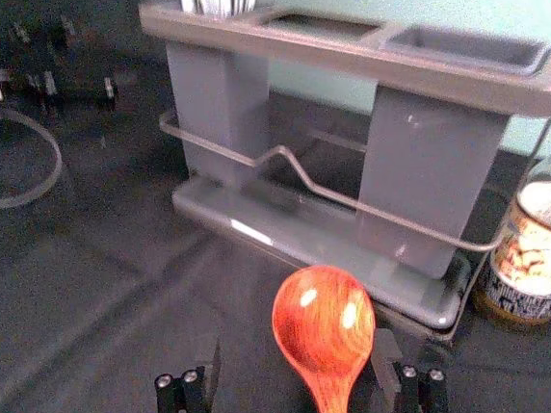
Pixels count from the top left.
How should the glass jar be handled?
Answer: Grip it gently but firmly around its sides and keep it upright so it doesn't fall and break.
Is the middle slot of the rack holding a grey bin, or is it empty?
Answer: empty, no bin
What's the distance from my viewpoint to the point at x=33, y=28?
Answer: 31.9 cm
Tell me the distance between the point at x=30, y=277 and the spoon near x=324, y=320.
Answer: 21.5 cm
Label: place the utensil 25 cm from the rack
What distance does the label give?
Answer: 25 cm
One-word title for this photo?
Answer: Kitchenware
